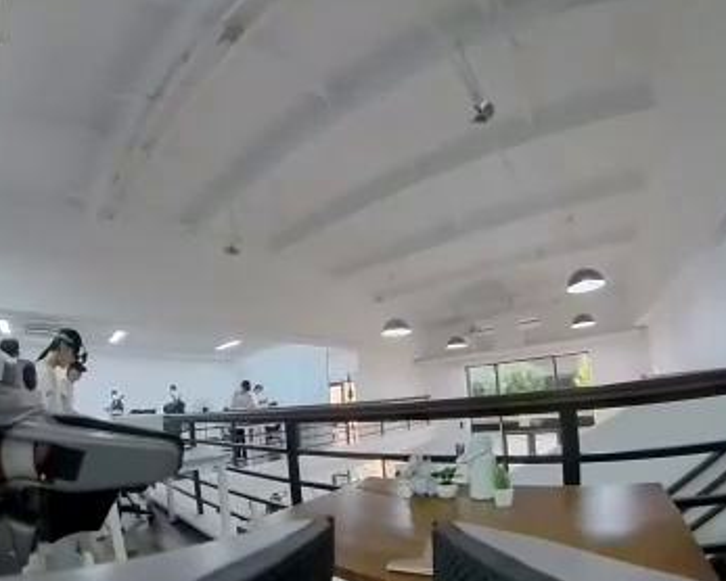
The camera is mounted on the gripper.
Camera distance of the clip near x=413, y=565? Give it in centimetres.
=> 40.5 cm
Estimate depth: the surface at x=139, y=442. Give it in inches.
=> 6.1 in
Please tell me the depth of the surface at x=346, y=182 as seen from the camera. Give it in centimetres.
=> 385.7 cm
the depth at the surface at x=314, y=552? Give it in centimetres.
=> 7.3 cm
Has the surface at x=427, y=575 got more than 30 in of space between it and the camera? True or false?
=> False
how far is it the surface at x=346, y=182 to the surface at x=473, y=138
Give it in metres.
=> 1.516 m
